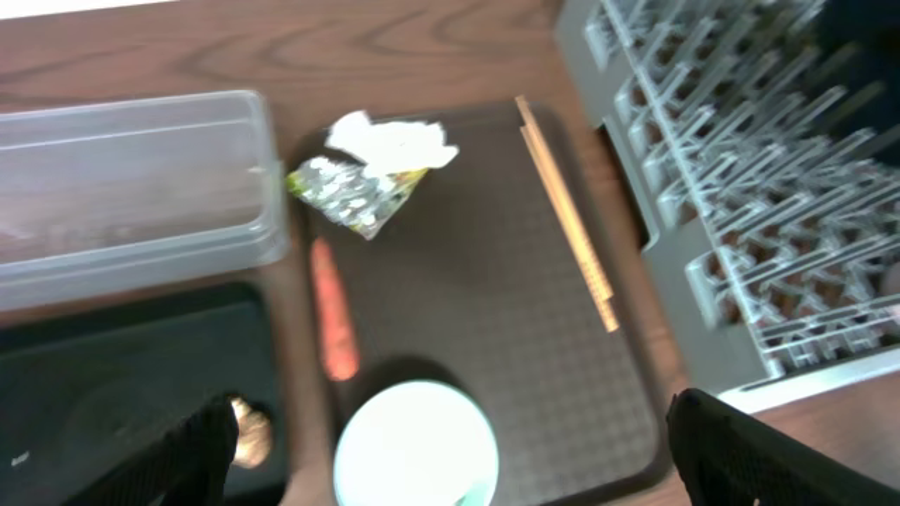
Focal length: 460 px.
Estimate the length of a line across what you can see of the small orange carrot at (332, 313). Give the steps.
Actual span ≈ 13.5 cm
Opposite edges: (320, 237), (344, 380)
Span in the image = sqrt((344 - 320)^2 + (380 - 237)^2) = 145 px
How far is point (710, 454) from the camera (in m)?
0.08
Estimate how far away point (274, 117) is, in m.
0.49
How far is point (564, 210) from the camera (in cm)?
47.8
